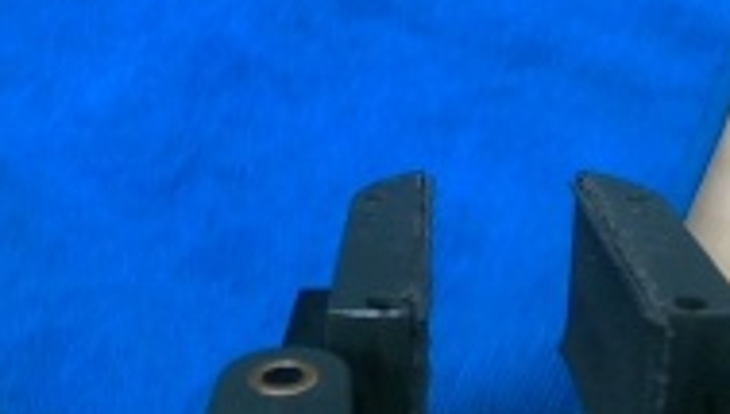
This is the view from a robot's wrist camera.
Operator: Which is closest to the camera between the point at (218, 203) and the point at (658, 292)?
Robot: the point at (658, 292)
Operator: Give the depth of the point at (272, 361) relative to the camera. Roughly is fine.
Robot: Around 3 inches.
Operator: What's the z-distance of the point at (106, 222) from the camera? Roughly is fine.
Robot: I'd estimate 8 inches.
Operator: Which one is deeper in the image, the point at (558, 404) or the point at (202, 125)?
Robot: Looks like the point at (202, 125).
